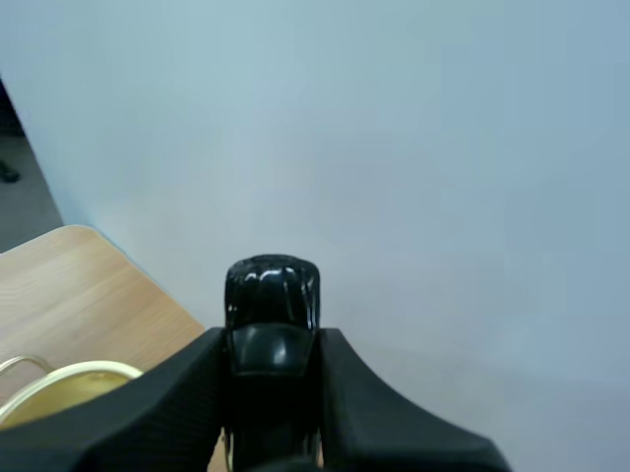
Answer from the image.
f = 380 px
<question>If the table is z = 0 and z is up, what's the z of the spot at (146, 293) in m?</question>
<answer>0.000 m</answer>
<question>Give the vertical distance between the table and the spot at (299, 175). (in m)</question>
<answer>0.321 m</answer>
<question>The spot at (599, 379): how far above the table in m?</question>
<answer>0.302 m</answer>
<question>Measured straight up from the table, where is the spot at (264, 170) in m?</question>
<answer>0.308 m</answer>
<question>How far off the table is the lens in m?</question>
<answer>0.475 m</answer>
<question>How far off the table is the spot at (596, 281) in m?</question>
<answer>0.356 m</answer>
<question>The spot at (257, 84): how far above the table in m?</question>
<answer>0.371 m</answer>
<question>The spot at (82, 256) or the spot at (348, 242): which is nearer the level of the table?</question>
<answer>the spot at (82, 256)</answer>
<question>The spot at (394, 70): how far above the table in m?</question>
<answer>0.410 m</answer>
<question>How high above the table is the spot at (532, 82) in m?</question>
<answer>0.426 m</answer>
